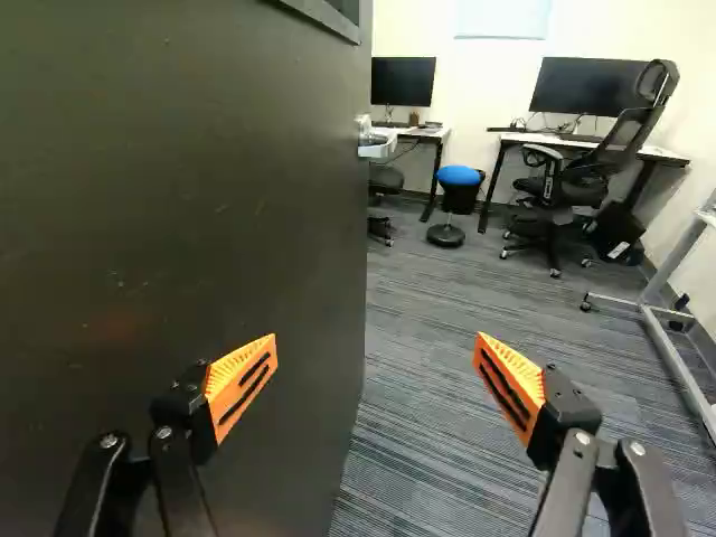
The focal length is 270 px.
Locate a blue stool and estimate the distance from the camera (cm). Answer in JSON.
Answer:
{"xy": [459, 178], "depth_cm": 188.7}

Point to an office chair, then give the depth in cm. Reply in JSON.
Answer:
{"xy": [582, 180], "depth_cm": 167.7}

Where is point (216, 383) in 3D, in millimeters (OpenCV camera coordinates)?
(-73, 50, 127)

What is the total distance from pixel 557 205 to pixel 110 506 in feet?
7.978

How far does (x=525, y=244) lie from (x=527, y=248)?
101 millimetres

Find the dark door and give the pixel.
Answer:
(191, 190)

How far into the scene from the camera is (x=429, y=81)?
91.25 inches

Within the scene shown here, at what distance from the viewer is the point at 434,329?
1481 mm

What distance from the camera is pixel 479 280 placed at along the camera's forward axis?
6.128 feet

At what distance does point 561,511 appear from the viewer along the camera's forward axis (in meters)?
0.078

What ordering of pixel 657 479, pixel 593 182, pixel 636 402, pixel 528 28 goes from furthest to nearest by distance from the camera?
pixel 528 28 → pixel 593 182 → pixel 636 402 → pixel 657 479

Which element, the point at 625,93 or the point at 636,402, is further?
the point at 625,93

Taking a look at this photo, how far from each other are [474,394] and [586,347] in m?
0.736

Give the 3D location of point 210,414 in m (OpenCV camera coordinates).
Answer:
(-0.071, 0.060, 0.118)

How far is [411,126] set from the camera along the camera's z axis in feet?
8.329

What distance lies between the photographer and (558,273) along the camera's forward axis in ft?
6.148

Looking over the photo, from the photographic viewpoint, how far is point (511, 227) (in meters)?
2.421

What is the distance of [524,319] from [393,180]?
1264 mm

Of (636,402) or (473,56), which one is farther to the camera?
(473,56)

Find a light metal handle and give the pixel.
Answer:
[377,141]

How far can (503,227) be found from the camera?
2.561 m
